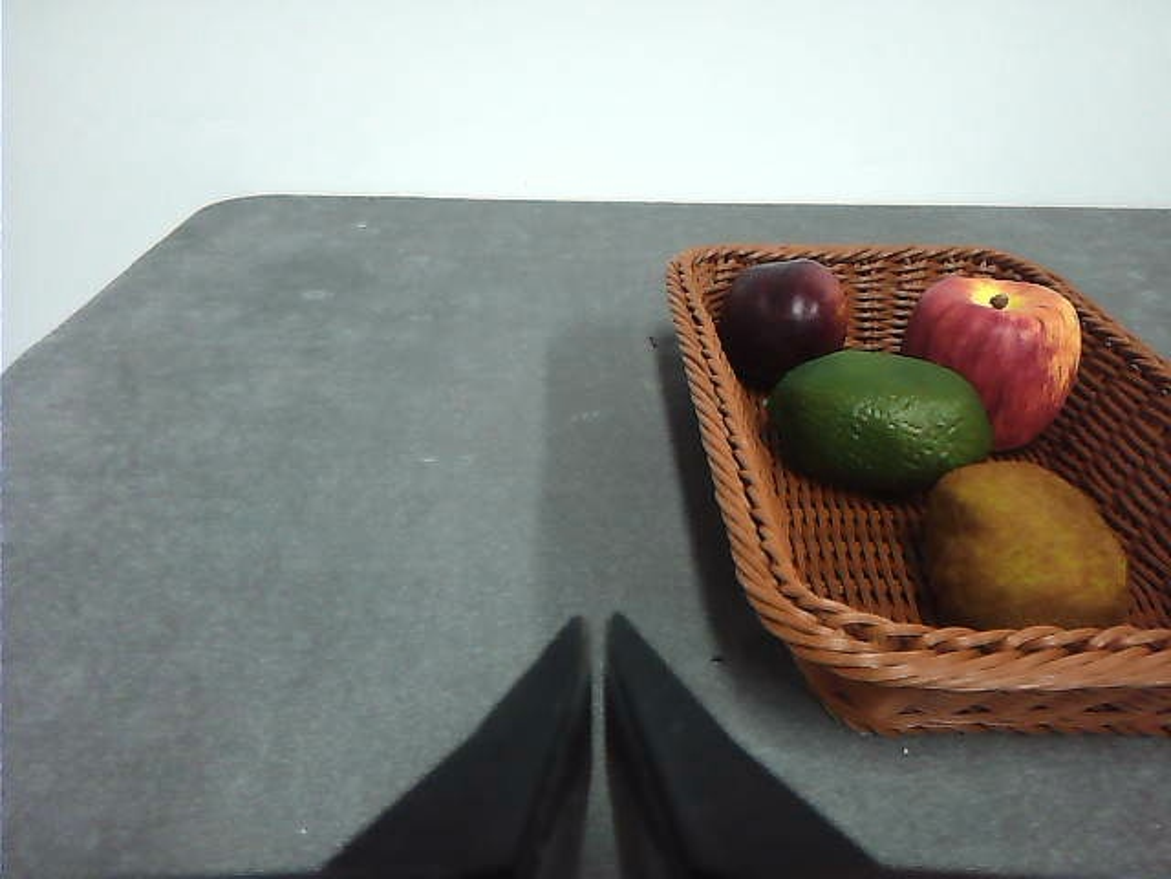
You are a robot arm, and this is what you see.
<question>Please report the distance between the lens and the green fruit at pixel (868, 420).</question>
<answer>Looks like 318 millimetres.</answer>
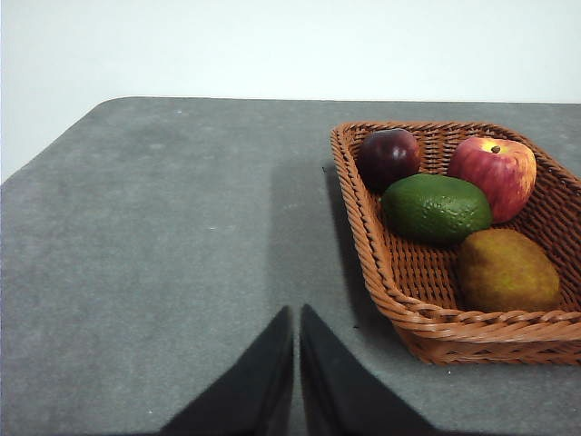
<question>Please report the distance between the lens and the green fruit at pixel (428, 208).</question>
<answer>Looks like 318 millimetres.</answer>
